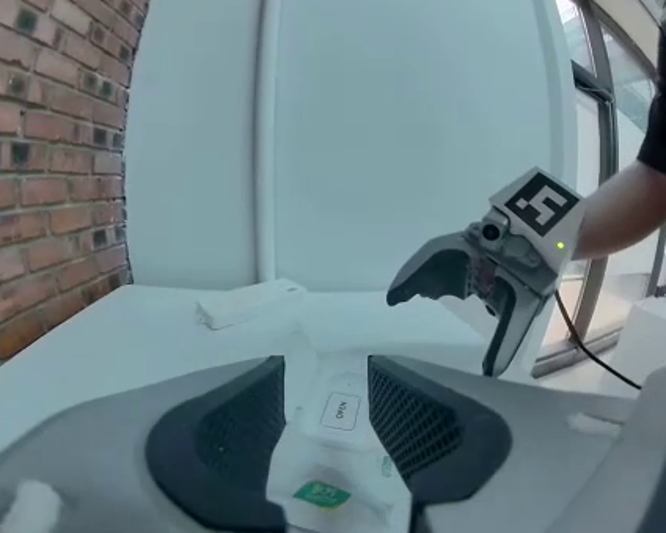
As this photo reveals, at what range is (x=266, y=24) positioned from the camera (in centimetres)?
38.4

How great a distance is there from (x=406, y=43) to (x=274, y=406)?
0.753m

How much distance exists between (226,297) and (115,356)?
0.226 m

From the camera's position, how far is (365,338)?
0.412 meters

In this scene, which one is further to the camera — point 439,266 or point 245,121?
point 245,121

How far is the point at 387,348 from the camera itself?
38.7 cm

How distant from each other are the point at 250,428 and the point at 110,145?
0.697 meters

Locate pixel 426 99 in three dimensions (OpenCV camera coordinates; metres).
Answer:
(0.243, -0.417, 0.496)

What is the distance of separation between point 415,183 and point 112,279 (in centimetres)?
82.1

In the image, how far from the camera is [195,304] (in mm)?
476

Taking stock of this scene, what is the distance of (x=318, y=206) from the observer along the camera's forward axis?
555 mm

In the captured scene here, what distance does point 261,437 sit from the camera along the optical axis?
0.095 m

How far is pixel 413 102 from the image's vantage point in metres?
0.497

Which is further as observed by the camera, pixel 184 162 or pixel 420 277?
pixel 184 162

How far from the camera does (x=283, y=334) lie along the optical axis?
1.343ft

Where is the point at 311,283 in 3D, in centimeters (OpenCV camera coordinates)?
(-5.4, 4.5, 61.0)

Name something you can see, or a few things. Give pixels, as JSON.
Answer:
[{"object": "pack", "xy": [324, 475]}]

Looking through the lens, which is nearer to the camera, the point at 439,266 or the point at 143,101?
the point at 439,266
